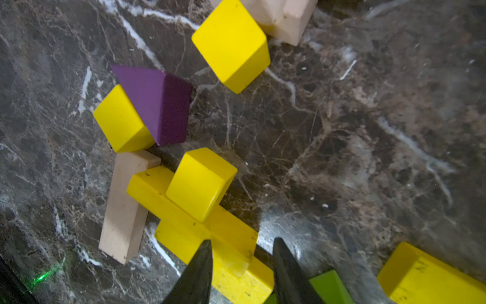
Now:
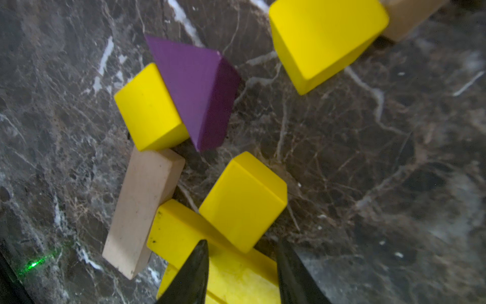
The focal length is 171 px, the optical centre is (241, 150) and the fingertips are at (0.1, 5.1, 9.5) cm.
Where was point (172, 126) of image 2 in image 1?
[137, 129]
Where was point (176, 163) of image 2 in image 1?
[152, 162]
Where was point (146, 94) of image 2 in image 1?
[116, 108]
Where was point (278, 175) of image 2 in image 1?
[226, 159]
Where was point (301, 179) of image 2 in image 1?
[247, 159]
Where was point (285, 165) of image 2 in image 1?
[234, 149]
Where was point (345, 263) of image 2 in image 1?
[289, 219]
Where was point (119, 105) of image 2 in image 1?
[97, 119]
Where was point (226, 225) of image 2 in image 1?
[186, 204]
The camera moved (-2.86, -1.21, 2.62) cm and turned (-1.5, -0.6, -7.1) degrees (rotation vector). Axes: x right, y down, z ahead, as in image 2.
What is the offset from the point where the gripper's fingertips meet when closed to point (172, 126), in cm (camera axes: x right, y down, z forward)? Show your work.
In image 1: (137, 129)
Lens distortion: small
Corrected for the turn = (137, 129) rotated by (1.5, 0.6, 7.1) degrees = (143, 112)
Shift in x = 143 - 172 = -29 px
Pixels from centre = 143 - 241 = -98 px
Depth = (focal length * move right - pixels from centre * move ahead) / shift = (171 * (-2.86) - (-98) * 2.62) / (-29) = (-489.06 - (-256.76)) / (-29) = -232.3 / (-29) = 8.0 cm
Right of the camera = (x - centre x) * depth / focal length = (172 - 241) * 8.0 / 171 = -3.2 cm
Down from the camera = (y - centre y) * depth / focal length = (126 - 150) * 8.0 / 171 = -1.1 cm
Offset = (right, down, depth) - fingertips = (-3.2, -1.1, 8.0) - (0.1, 5.1, 9.5) = (-3.3, -6.2, -1.5) cm
Between the fingers? no
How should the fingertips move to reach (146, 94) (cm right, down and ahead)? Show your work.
In image 1: (116, 108)
Lens distortion: small
Corrected for the turn = (116, 108) rotated by (1.5, 0.6, 7.1) degrees = (124, 88)
Shift in x = 124 - 146 = -22 px
Pixels from centre = 124 - 241 = -117 px
Depth = (focal length * move right - pixels from centre * move ahead) / shift = (171 * (-2.86) - (-117) * 2.62) / (-22) = (-489.06 - (-306.54)) / (-22) = -182.52 / (-22) = 8.3 cm
Right of the camera: about -4.6 cm
Down from the camera: about -2.5 cm
Offset = (right, down, depth) - fingertips = (-4.6, -2.5, 8.3) - (0.1, 5.1, 9.5) = (-4.7, -7.6, -1.2) cm
Between the fingers? no
